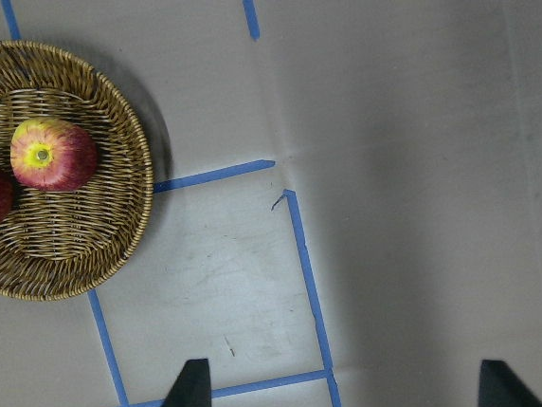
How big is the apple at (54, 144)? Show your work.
Actual size ≈ 6.7 cm
Opposite edges: (54, 118), (54, 191)
Apparent size = 191 − 118 = 73 px
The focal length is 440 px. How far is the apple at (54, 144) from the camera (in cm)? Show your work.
Depth = focal length × actual size / apparent size = 440 × 6.7 / 73 = 40.4 cm
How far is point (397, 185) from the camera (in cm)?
44.7
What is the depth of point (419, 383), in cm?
47.7
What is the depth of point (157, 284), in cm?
47.3
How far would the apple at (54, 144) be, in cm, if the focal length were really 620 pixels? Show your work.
Depth = focal length × actual size / apparent size = 620 × 6.7 / 73 = 56.9 cm
